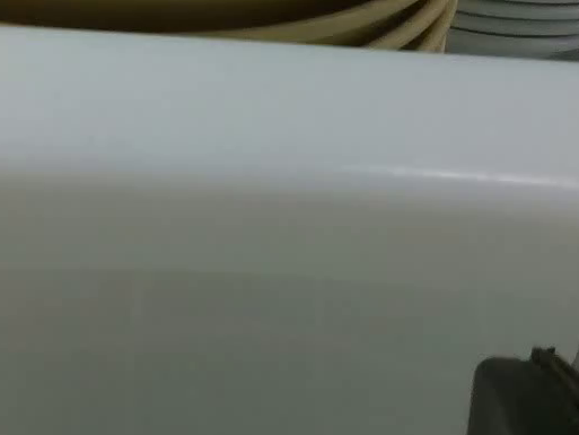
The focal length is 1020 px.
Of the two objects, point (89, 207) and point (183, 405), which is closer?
point (89, 207)

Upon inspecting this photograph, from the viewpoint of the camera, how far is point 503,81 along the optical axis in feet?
0.463

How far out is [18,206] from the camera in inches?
4.88

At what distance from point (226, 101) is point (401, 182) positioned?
0.079ft

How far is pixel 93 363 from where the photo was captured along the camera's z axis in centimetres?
16.6

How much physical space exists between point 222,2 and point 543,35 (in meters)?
0.214

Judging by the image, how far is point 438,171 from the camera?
0.422 feet

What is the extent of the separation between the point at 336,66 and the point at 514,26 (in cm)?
24.8

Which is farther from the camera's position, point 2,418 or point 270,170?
point 2,418

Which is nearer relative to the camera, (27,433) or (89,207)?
(89,207)

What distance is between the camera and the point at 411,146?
0.130 m

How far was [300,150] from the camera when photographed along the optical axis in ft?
0.415

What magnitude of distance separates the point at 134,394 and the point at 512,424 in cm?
8.7

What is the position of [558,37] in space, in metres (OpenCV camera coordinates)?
(0.096, -0.065, 0.378)

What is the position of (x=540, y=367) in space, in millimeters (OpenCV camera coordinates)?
(26, 16, 114)

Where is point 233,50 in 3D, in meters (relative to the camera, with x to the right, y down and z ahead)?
(-0.008, -0.023, 0.138)

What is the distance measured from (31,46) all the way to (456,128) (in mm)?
57

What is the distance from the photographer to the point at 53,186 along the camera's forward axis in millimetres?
121

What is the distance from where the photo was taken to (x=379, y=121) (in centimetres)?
13.1

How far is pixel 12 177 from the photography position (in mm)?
120
